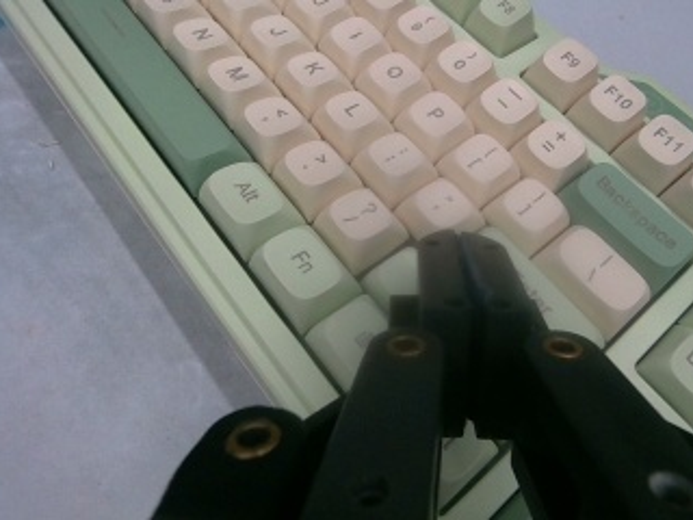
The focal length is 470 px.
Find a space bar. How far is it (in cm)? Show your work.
Position in the image: (195, 144)
Opposite edges: (122, 101), (171, 62)
Apparent span = √((171 - 122)² + (101 - 62)²) = 63 px
Real span ≈ 1.7 cm
Distance = focal length × real span / apparent span = 470 × 1.7 / 63 = 12.7 cm
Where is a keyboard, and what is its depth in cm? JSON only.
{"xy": [315, 128], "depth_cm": 13.1}
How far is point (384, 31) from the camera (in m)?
0.147
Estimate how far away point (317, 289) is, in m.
0.104
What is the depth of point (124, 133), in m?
0.125
